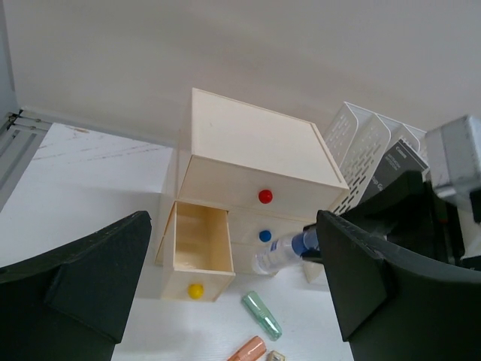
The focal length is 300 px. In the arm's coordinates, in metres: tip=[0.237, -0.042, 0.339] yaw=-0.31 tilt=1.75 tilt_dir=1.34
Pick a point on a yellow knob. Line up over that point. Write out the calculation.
Yellow knob: at (196, 289)
Going straight down, the gripper lands: below the image
Error right in the image ≈ 0.031 m
Error up in the image ≈ 0.083 m
Image right, in the arm's axes = (cos(yaw), sin(yaw)) = (cos(-0.31), sin(-0.31)) = (0.952, -0.305)
Image up, in the arm's axes = (-sin(yaw), cos(yaw)) = (0.305, 0.952)
Move = error right × image right + error up × image up = 0.031 × (0.952, -0.305) + 0.083 × (0.305, 0.952) = (0.055, 0.070) m
New position = tip + move = (0.237, -0.042) + (0.055, 0.070) = (0.292, 0.028) m
Distance to move = √(0.055² + 0.070²) = 0.089 m
Already lined up (within 0.02 m)? 0.089 ≥ 0.02, so no
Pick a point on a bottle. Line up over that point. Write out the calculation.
Bottle: at (284, 251)
Going straight down, the gripper lands: below the image
Error right in the image ≈ 0.094 m
Error up in the image ≈ 0.081 m
Image right, in the arm's axes = (cos(yaw), sin(yaw)) = (cos(-0.31), sin(-0.31)) = (0.952, -0.305)
Image up, in the arm's axes = (-sin(yaw), cos(yaw)) = (0.305, 0.952)
Move = error right × image right + error up × image up = 0.094 × (0.952, -0.305) + 0.081 × (0.305, 0.952) = (0.114, 0.048) m
New position = tip + move = (0.237, -0.042) + (0.114, 0.048) = (0.351, 0.006) m
Distance to move = √(0.114² + 0.048²) = 0.124 m
Already lined up (within 0.02 m)? 0.124 ≥ 0.02, so no
